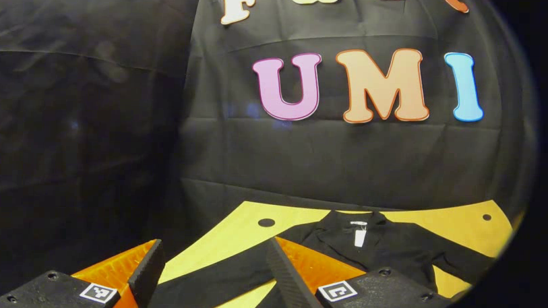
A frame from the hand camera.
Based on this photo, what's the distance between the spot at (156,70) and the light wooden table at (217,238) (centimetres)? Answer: 77.6 cm.
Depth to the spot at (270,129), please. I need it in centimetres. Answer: 90.5 cm.
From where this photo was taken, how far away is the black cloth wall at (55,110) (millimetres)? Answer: 322 mm.
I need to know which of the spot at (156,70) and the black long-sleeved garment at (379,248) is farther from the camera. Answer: The spot at (156,70).
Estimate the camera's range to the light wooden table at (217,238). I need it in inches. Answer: 20.4 in.
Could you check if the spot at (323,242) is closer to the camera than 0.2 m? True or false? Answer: False.
